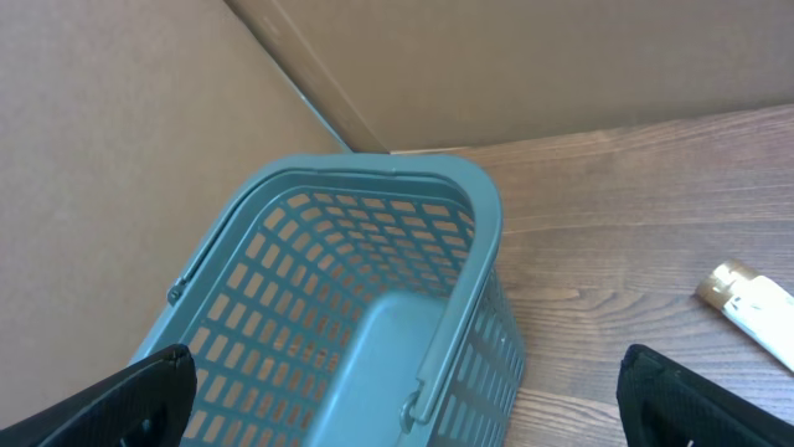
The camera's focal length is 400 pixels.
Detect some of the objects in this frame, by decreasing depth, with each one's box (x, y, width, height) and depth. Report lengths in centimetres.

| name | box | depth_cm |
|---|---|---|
| blue plastic basket | [133, 154, 392, 293] | 55.6 |
| white bottle | [697, 260, 97, 112] | 35.6 |

